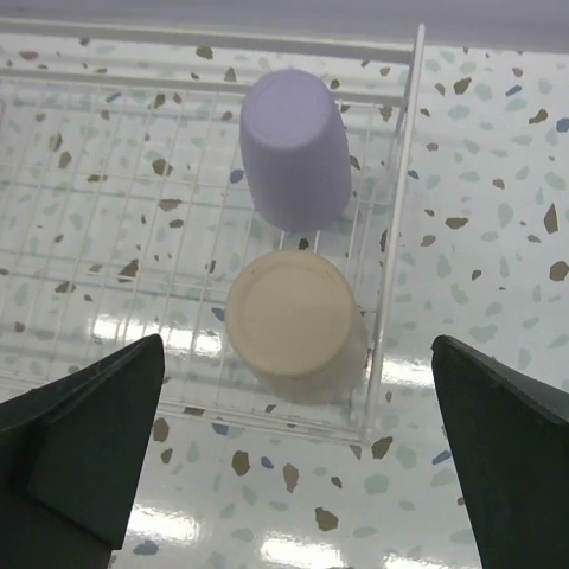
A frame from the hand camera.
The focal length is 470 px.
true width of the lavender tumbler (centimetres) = 6.8
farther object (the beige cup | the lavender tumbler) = lavender tumbler
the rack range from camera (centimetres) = 42.5
